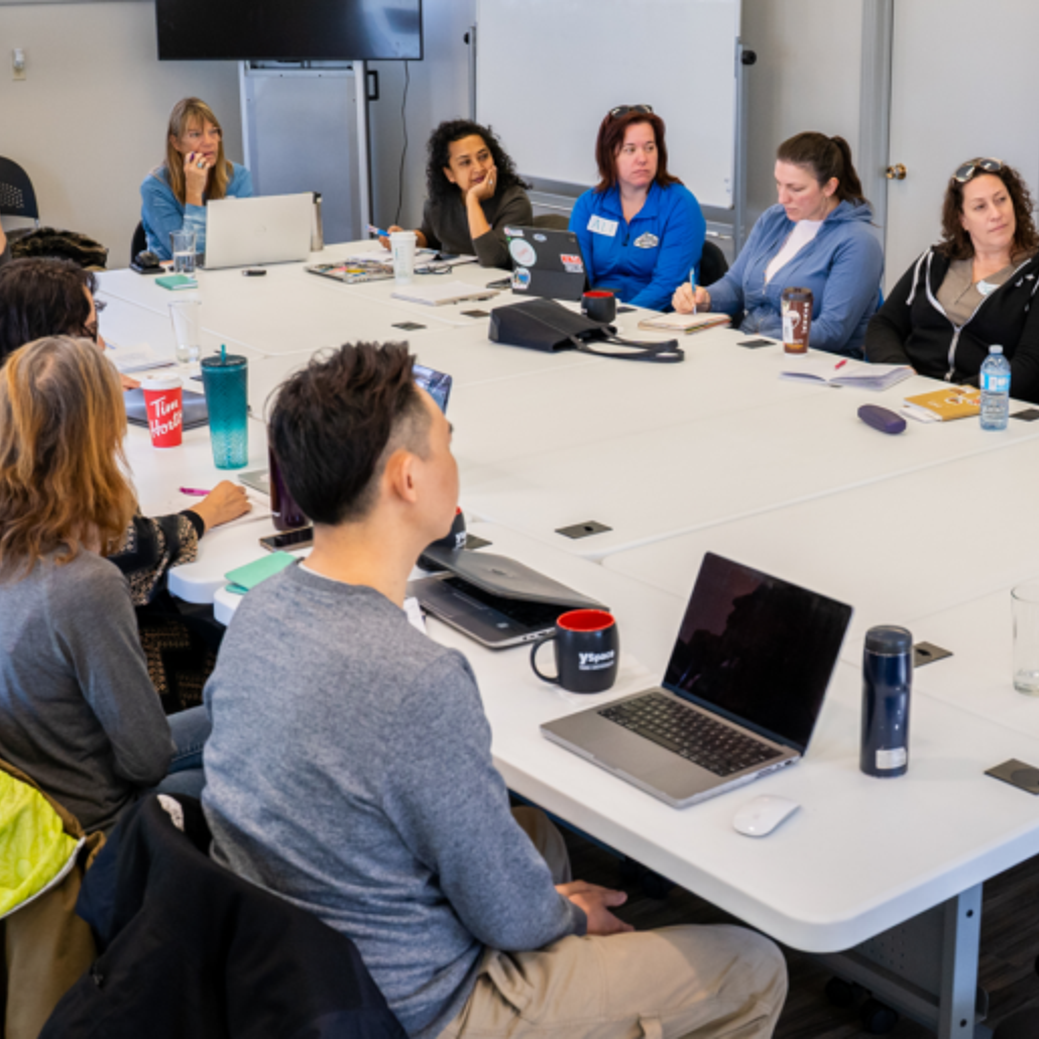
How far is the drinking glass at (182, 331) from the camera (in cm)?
397.3
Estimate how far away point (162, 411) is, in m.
3.273
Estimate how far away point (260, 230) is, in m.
5.434
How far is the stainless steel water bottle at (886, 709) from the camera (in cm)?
182.5
